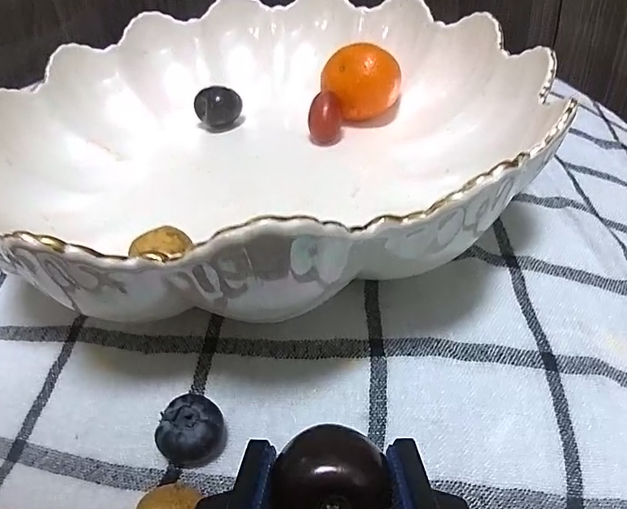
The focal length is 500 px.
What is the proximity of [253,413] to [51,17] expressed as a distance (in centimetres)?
52.2

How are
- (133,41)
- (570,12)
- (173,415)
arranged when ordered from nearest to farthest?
(173,415), (133,41), (570,12)

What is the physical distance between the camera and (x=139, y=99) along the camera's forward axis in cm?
30.0

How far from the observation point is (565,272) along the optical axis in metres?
0.188

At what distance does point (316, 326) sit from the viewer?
7.05 inches

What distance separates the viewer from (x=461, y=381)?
0.154 m

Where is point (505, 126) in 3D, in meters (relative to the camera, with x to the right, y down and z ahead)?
(0.086, -0.060, 0.211)

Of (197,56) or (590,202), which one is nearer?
(590,202)

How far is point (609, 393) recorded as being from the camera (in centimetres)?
14.2

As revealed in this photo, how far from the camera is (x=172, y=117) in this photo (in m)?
0.302

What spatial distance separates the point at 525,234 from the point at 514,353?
0.228ft

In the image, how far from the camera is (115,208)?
235mm

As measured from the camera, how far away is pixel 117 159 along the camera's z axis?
271 millimetres

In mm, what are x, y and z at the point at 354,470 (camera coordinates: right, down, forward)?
(9, 47, 103)

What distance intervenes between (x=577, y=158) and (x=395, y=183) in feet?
0.382

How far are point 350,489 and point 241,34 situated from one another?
0.992 feet

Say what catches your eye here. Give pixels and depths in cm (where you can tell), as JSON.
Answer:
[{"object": "dark cherry", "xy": [329, 487], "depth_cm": 10.2}, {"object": "blueberry", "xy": [191, 427], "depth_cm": 13.5}, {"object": "scalloped white bowl", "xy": [242, 279], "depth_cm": 12.1}, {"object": "tan round fruit", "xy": [158, 243]}, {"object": "checked cloth", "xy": [609, 393], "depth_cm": 14.2}, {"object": "dark berry", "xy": [218, 108], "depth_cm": 27.8}]

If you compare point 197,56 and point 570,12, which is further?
point 570,12
